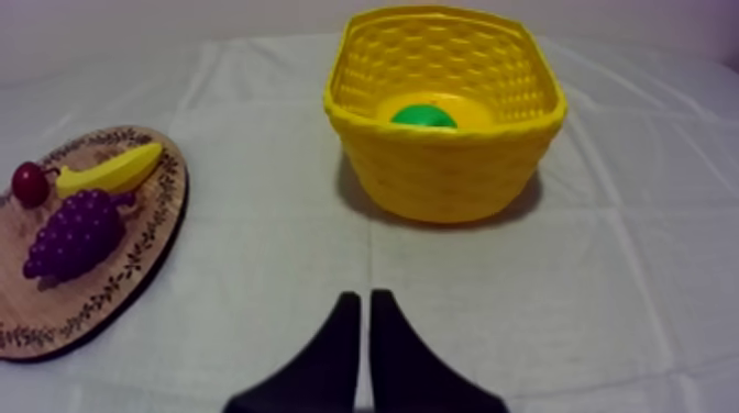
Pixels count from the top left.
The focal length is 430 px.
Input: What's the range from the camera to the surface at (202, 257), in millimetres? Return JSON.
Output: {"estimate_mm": 323}
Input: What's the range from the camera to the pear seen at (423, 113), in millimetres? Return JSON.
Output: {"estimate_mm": 354}
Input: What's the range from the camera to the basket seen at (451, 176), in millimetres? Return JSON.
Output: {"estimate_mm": 289}
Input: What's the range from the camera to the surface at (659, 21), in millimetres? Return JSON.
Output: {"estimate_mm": 555}
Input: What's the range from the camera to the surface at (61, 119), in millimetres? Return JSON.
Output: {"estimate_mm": 490}
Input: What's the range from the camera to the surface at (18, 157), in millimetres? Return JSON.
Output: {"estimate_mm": 436}
